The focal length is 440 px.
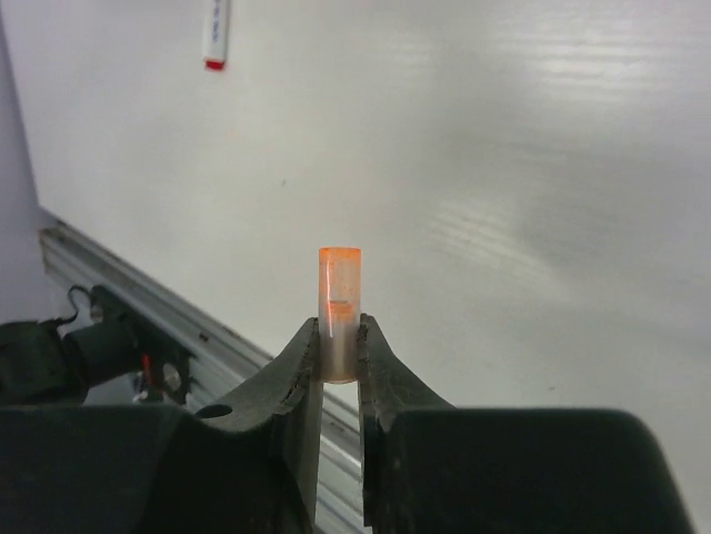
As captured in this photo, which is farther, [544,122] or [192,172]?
[192,172]

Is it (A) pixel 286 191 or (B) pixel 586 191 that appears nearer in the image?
(B) pixel 586 191

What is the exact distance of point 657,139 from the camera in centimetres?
15.0

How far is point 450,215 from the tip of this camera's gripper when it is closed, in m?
0.091

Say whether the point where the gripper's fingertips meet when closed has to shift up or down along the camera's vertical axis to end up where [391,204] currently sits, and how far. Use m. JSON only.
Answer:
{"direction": "up", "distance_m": 0.054}

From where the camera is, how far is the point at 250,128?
0.959 feet

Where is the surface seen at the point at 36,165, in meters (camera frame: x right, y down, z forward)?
(-0.446, -0.145, 0.602)

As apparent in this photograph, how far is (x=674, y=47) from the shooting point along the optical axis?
14.1cm

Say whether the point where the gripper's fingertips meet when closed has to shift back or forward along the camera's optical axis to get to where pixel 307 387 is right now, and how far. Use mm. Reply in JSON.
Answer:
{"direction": "back", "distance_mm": 60}

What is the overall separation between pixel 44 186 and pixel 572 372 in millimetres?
694

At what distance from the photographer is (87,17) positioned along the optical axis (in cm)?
40.4

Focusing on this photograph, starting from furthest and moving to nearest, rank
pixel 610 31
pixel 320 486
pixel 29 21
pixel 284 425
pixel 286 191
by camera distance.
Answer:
1. pixel 29 21
2. pixel 320 486
3. pixel 286 191
4. pixel 610 31
5. pixel 284 425

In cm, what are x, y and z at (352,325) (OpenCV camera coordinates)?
(-0.1, 1.7, 13.4)

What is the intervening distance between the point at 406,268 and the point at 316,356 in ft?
0.421

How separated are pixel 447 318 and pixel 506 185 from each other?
2.90 inches

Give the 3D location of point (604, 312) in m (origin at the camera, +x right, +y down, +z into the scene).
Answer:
(0.099, 0.017, 0.175)

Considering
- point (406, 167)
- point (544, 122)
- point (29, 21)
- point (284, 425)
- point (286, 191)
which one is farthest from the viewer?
point (29, 21)

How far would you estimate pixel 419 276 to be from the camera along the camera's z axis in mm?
230

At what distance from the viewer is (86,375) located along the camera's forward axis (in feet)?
1.373

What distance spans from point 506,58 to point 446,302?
113 mm

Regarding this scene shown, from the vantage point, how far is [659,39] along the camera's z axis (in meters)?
0.144

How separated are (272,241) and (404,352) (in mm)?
122

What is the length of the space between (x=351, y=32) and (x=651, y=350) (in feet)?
0.653

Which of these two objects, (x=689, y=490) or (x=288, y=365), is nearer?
(x=288, y=365)

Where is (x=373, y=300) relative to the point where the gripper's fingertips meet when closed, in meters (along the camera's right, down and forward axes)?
(0.015, -0.001, 0.107)

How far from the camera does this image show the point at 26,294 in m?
0.646

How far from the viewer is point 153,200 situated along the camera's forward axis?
0.404m
